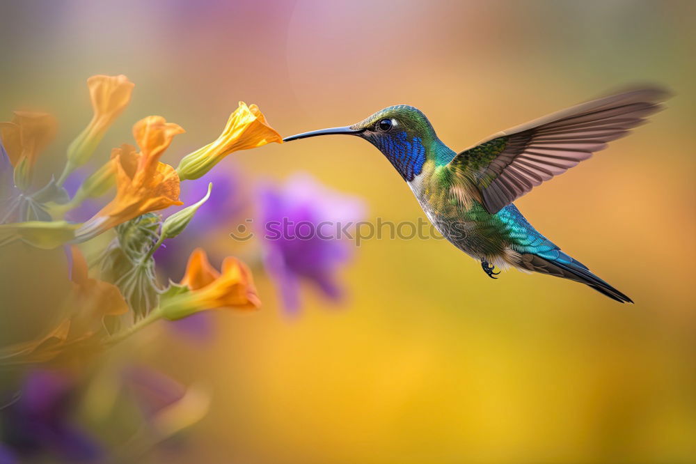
From the lens, the hovering hummingbird at pixel (500, 177) is about 19.0 centimetres away.
